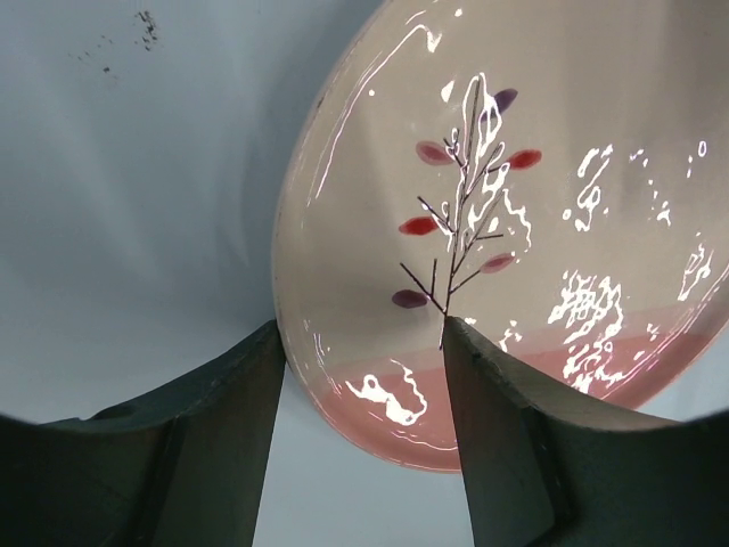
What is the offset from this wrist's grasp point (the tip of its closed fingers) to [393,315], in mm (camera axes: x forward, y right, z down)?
(3, 10, -5)

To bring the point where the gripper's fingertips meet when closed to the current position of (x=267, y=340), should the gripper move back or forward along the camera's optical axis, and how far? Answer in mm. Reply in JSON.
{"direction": "back", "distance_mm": 23}

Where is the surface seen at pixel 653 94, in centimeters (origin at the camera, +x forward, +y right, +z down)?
(14.5, 9.4, -6.0)

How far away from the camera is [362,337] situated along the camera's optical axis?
6.05 inches

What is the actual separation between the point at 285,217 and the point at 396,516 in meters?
0.161

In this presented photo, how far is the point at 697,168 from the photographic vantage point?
0.165m

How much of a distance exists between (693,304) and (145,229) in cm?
22.1

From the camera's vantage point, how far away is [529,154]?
0.140m

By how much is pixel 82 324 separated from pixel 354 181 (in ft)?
0.294

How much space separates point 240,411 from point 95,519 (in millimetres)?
47

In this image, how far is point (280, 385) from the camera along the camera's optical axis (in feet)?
0.471

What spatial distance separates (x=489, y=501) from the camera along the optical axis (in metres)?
0.097

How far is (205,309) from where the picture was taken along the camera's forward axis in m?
0.138

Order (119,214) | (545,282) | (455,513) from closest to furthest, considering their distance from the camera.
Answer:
(119,214), (545,282), (455,513)

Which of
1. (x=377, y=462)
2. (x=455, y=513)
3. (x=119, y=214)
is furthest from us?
(x=455, y=513)

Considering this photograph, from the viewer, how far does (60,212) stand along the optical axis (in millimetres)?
115

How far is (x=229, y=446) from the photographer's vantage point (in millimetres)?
92

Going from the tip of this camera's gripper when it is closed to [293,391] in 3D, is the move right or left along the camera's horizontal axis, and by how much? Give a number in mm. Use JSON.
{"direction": "left", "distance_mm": 25}

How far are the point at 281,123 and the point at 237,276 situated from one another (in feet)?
0.156

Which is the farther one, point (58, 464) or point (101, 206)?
point (101, 206)

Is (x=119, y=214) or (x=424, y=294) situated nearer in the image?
(x=119, y=214)

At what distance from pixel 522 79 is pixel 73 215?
0.425 ft

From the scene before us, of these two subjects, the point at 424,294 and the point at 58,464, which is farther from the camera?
the point at 424,294

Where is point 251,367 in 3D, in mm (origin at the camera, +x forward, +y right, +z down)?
(108, -29, 22)

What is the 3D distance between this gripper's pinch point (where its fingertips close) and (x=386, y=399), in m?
0.035

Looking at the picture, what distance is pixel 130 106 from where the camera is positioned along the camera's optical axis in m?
0.109

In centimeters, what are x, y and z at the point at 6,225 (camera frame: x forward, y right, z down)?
(11.3, -9.3, -1.3)
